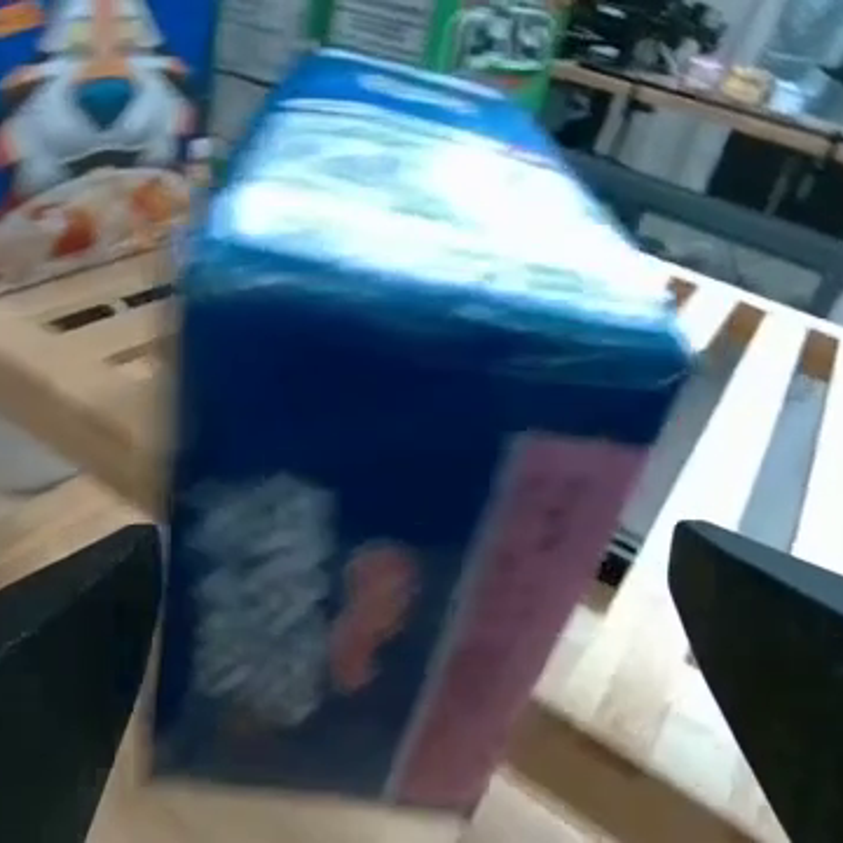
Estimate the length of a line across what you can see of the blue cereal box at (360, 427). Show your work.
True size: about 4.0 cm
Edges: (179, 405), (643, 462)
Size in pixels = sqrt((643 - 179)^2 + (462 - 405)^2) = 467 px
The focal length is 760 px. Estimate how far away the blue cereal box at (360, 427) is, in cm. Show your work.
Depth = focal length * true size / size in pixels = 760 * 4.0 / 467 = 6.5 cm
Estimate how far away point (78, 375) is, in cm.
16.9
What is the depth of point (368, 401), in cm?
6.2
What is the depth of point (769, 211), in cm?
310.7
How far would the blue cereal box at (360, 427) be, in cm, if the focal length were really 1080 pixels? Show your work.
Depth = focal length * true size / size in pixels = 1080 * 4.0 / 467 = 9.3 cm
